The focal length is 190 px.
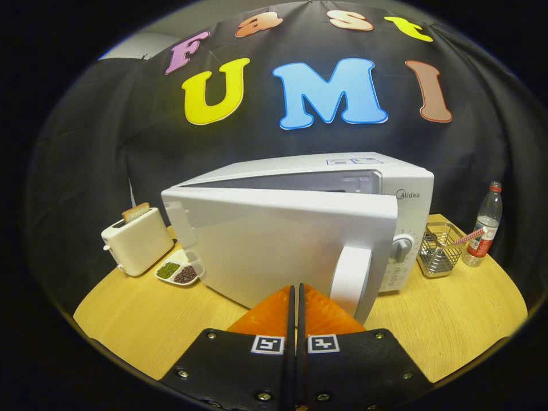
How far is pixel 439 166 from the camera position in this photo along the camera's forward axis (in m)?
0.42

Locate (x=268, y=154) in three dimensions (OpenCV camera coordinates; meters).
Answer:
(-0.022, -0.201, 0.624)

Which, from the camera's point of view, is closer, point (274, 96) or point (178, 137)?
point (274, 96)

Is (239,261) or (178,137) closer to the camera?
(239,261)

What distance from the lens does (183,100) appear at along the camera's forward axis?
1.981ft

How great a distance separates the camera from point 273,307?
0.10m

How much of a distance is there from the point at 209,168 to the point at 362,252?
68.2cm

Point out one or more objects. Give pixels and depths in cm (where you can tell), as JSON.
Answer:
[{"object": "white microwave", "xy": [411, 196], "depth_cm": 17.4}, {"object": "wire basket", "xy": [436, 251]}, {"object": "white toaster", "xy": [137, 242]}, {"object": "small white two-part dish", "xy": [178, 272], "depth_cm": 43.1}, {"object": "round wooden table", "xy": [459, 325]}, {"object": "plastic water bottle", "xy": [487, 221]}]

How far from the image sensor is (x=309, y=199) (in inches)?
5.35

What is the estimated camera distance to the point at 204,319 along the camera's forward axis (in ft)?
0.91

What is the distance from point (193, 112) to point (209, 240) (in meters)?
0.67

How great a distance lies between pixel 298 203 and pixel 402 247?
17.1 cm

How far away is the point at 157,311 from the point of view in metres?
0.29

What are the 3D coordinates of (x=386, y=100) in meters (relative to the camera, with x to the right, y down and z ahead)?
(0.333, -0.388, 0.415)

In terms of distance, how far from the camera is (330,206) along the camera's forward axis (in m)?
0.12

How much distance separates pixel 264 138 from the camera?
1.989 feet

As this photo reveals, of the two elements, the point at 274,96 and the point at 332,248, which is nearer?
the point at 332,248

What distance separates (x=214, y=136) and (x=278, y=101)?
0.27 metres
